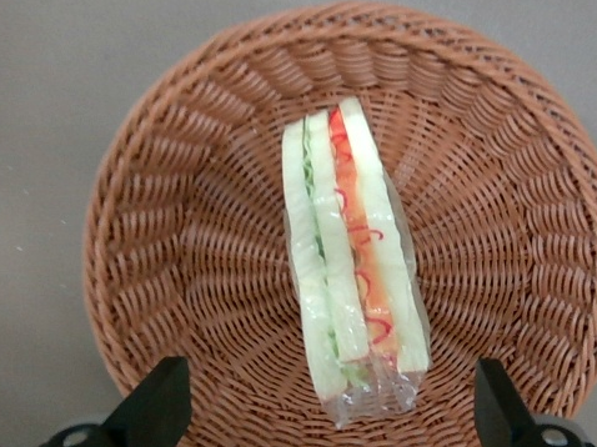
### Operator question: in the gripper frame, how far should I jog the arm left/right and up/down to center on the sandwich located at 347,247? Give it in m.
0.002 metres to the right, 0.027 metres up

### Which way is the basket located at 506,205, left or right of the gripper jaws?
Right

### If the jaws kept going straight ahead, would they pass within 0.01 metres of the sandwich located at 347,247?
No

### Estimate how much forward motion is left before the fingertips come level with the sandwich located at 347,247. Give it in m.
About 0.056 metres

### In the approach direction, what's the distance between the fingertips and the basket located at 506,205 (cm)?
About 13.7 centimetres

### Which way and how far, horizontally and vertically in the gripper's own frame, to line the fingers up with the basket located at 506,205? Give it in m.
0.094 metres to the right, 0.034 metres up

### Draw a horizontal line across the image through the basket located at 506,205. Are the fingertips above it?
No

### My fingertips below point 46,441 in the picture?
No

